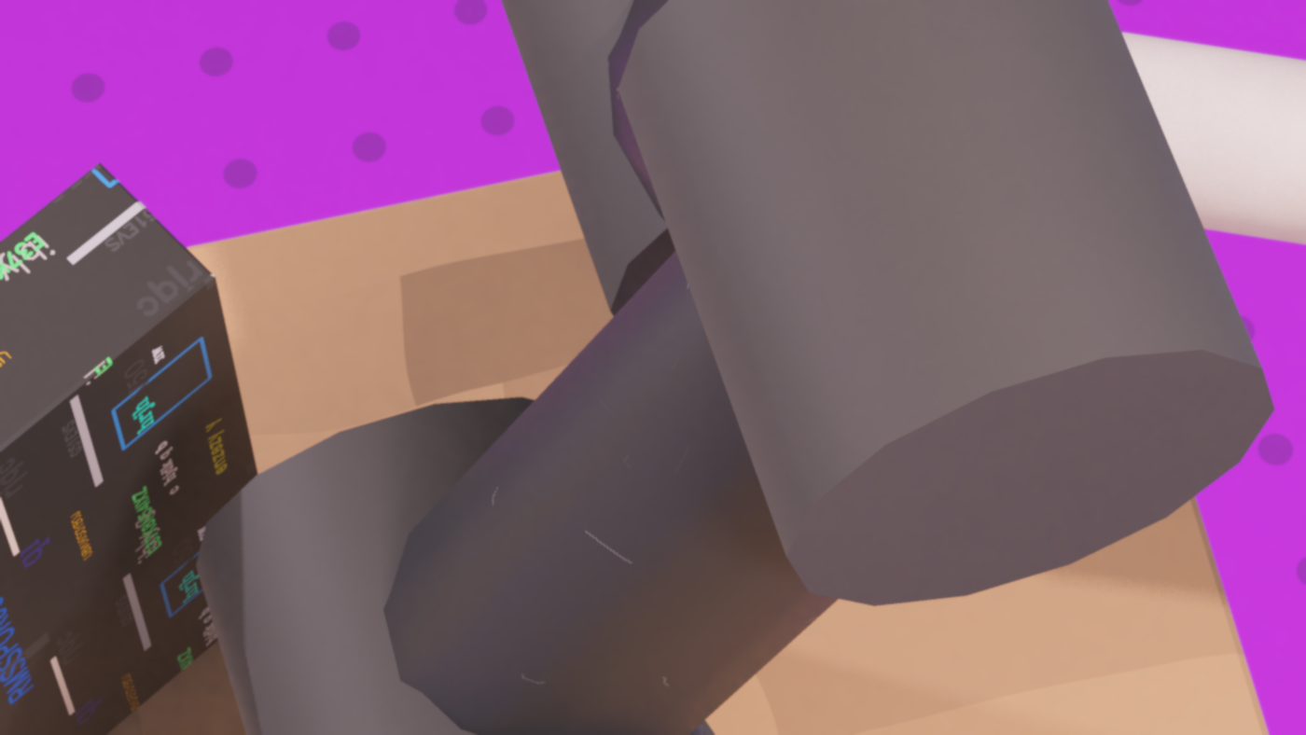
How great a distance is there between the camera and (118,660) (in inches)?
41.12

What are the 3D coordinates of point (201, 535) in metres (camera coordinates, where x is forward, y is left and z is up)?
(1.029, 0.104, -0.039)

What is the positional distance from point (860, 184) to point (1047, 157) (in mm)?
33

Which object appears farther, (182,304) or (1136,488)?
(182,304)

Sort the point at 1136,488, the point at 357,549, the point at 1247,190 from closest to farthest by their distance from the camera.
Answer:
the point at 1136,488 → the point at 357,549 → the point at 1247,190

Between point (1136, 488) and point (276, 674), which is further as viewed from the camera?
point (276, 674)

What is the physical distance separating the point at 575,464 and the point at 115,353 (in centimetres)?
12.7

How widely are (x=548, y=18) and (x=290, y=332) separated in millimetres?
166

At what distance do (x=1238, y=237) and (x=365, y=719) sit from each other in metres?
1.046

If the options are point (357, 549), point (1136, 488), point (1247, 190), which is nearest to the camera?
point (1136, 488)

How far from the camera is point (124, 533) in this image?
39.20 inches

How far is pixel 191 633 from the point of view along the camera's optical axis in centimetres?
106.6

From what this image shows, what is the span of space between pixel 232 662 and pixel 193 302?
7.6 centimetres

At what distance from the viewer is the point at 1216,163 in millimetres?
981

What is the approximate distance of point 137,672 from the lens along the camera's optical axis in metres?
1.059

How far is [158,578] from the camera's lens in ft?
3.372

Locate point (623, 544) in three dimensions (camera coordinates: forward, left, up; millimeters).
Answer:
(845, 6, -33)

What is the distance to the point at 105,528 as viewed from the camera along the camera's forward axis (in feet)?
3.235

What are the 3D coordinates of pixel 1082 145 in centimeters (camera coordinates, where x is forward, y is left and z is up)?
(77.9, -7.5, 3.9)

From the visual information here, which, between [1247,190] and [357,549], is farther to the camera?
[1247,190]

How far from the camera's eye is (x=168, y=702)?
1076 mm

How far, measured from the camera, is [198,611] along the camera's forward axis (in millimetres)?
1059

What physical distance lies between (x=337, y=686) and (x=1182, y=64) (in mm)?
238
